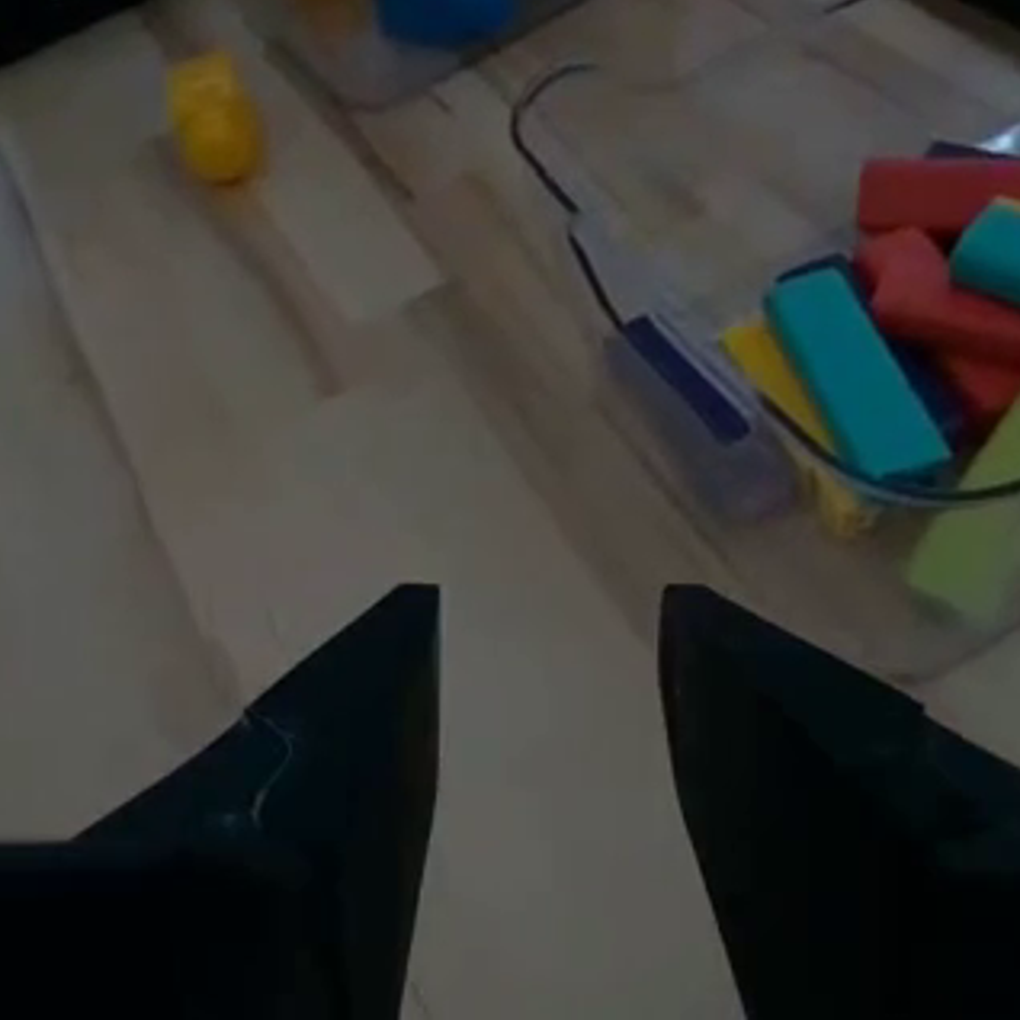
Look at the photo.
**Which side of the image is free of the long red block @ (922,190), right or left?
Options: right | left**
left

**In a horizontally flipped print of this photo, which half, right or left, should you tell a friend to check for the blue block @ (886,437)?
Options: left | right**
left

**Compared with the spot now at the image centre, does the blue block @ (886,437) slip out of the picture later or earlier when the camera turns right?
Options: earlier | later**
later

